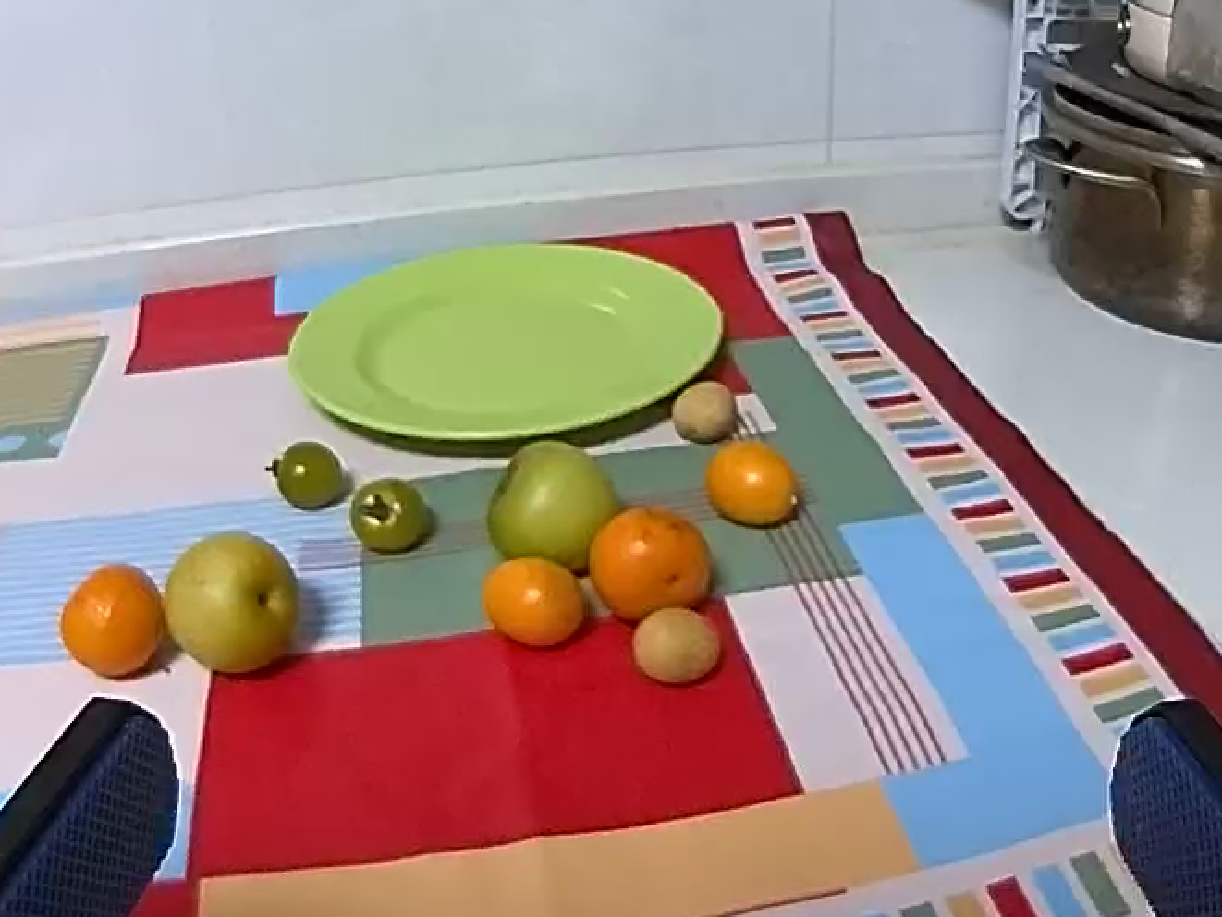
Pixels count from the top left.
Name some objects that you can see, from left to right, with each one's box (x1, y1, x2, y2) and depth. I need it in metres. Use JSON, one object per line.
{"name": "orange fruit", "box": [59, 564, 165, 679], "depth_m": 0.359}
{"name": "green apple", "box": [163, 532, 301, 675], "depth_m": 0.357}
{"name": "small green fruit", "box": [270, 440, 349, 510], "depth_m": 0.462}
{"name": "green plate", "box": [288, 244, 723, 444], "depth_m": 0.595}
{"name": "small green fruit", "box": [348, 479, 434, 555], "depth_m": 0.438}
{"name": "orange fruit", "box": [483, 558, 586, 649], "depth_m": 0.380}
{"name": "green apple", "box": [486, 440, 619, 571], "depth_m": 0.407}
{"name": "orange fruit", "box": [588, 507, 712, 623], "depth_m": 0.384}
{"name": "orange fruit", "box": [704, 440, 799, 527], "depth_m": 0.443}

